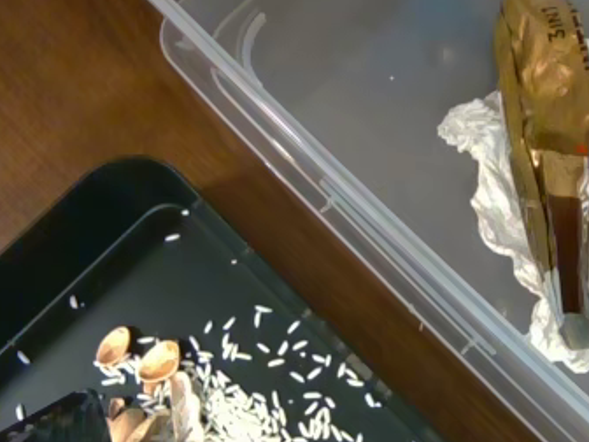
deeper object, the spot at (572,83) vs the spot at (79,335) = The spot at (79,335)
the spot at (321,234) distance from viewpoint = 25.5 centimeters
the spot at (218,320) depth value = 25.2 centimeters
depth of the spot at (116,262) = 26.5 centimeters
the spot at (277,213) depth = 26.1 centimeters
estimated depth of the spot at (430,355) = 23.7 centimeters
